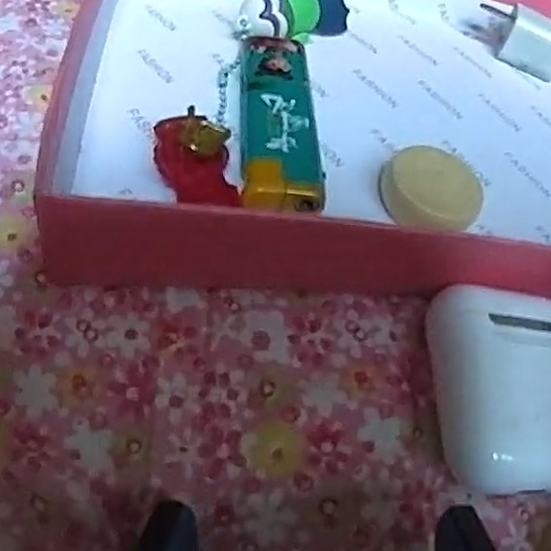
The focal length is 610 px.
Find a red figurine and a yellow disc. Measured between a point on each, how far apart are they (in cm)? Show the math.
Red figurine: at (189, 148), depth ≈ 15.4 cm
Yellow disc: at (426, 187), depth ≈ 17.1 cm
Difference in the image plane ≈ 6.7 cm
Depth difference = 17.1 - 15.4 = 1.7 cm
Total distance = √(difference in the image plane² + depth difference²) = √(6.7² + 1.7²) = 6.9 cm
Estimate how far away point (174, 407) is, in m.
0.14
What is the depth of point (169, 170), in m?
0.15
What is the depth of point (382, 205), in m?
0.18
